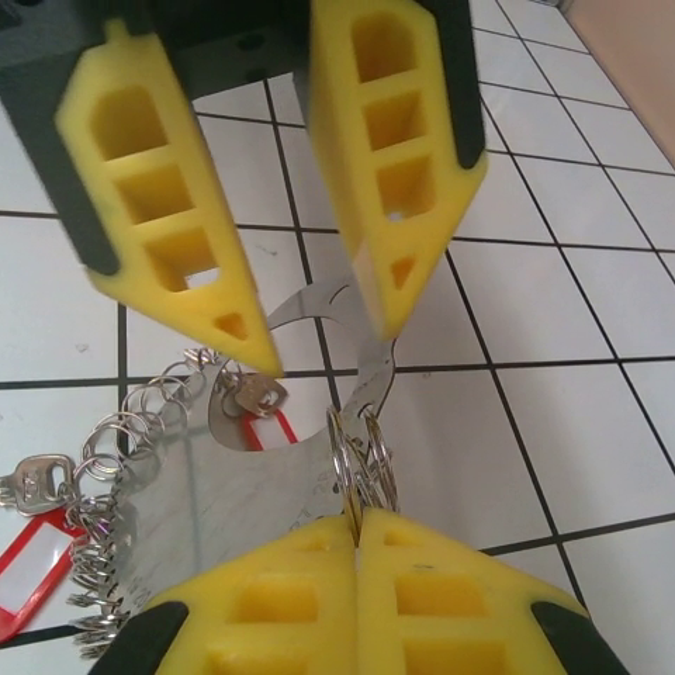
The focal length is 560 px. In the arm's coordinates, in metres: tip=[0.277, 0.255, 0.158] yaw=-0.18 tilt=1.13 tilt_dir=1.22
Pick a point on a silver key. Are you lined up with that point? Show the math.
Silver key: pixel (28, 488)
Going straight down, the gripper lands at: (223, 659)
Offset right in the picture ≈ -0.082 m
Offset up in the picture ≈ 0.054 m
Picture right, in the arm's axes = (cos(yaw), sin(yaw)) = (cos(-0.18), sin(-0.18)) = (0.984, -0.179)
Picture up, in the arm's axes = (-sin(yaw), cos(yaw)) = (0.179, 0.984)
Move = offset right * picture right + offset up * picture up = -0.082 * (0.984, -0.179) + 0.054 * (0.179, 0.984) = (-0.071, 0.068) m
New position = tip + move = (0.277, 0.255) + (-0.071, 0.068) = (0.206, 0.323) m
Length of the move = sqrt((-0.071)^2 + 0.068^2) = 0.098 m
Lined up (within 0.02 m)? 0.098 >= 0.02, so no
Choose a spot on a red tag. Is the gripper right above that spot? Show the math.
Red tag: pixel (26, 575)
Going straight down, the gripper lands at: (223, 659)
Offset right in the picture ≈ -0.075 m
Offset up in the picture ≈ 0.024 m
Picture right, in the arm's axes = (cos(yaw), sin(yaw)) = (cos(-0.18), sin(-0.18)) = (0.984, -0.179)
Picture up, in the arm's axes = (-sin(yaw), cos(yaw)) = (0.179, 0.984)
Move = offset right * picture right + offset up * picture up = -0.075 * (0.984, -0.179) + 0.024 * (0.179, 0.984) = (-0.070, 0.037) m
New position = tip + move = (0.277, 0.255) + (-0.070, 0.037) = (0.207, 0.292) m
Length of the move = sqrt((-0.070)^2 + 0.037^2) = 0.079 m
Lined up (within 0.02 m)? 0.079 >= 0.02, so no
